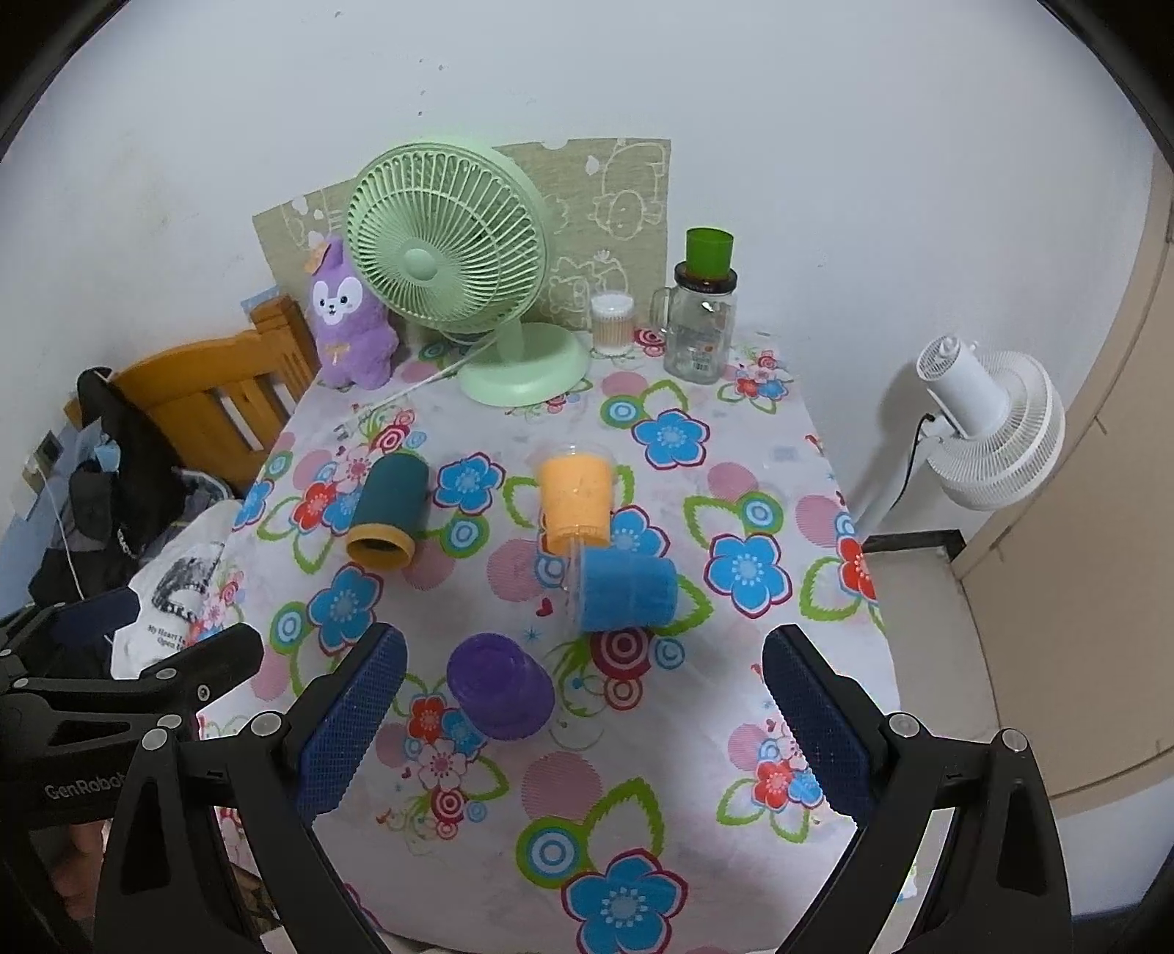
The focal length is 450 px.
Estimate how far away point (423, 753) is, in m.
0.299
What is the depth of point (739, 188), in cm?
45.7
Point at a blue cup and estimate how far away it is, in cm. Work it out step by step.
Pixel: (624, 589)
Edge pixels: (624, 547), (629, 628)
Size in pixels = √((629 − 624)² + (628 − 547)²) = 81 px
Real size ≈ 6.0 cm
Distance from the camera = focal length × real size ÷ size in pixels = 450 × 6.0 ÷ 81 = 33.3 cm
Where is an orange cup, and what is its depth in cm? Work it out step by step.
Pixel: (577, 503)
Edge pixels: (541, 508), (613, 499)
Size in pixels = √((613 − 541)² + (508 − 499)²) = 73 px
Real size ≈ 6.2 cm
Distance from the camera = focal length × real size ÷ size in pixels = 450 × 6.2 ÷ 73 = 38.2 cm
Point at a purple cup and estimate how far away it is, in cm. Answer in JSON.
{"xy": [501, 685], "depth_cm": 25.8}
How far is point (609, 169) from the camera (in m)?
0.450
